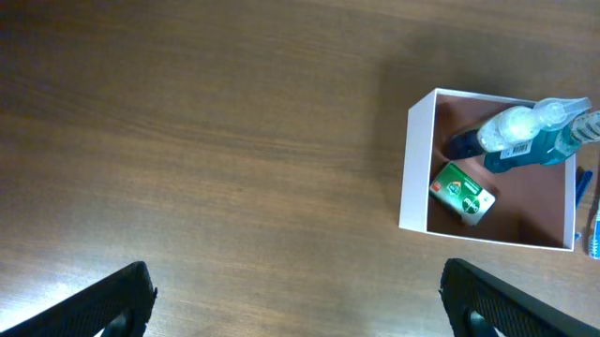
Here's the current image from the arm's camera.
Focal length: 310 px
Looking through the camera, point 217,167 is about 47.2 cm away.
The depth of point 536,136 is 37.4 cm.
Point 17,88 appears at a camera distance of 47.8 cm.
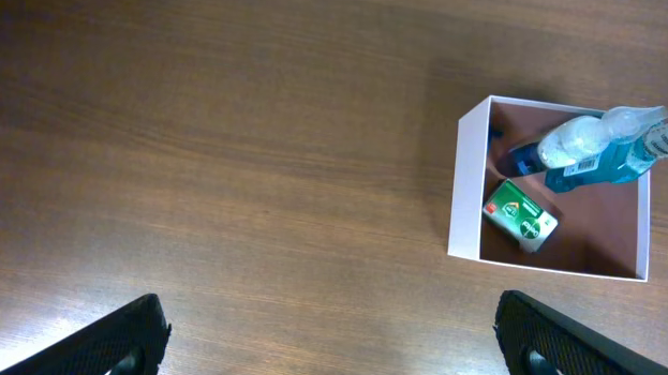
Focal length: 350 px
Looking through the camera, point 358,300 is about 45.8 cm away.
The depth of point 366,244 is 46.7 cm.
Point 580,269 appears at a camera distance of 46.7 cm.
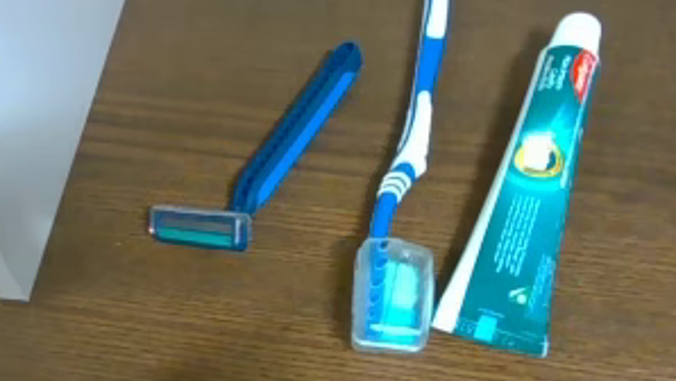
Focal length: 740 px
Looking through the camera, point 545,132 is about 27.0 cm away.
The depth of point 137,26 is 33.0 cm.
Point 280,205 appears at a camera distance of 26.9 cm.
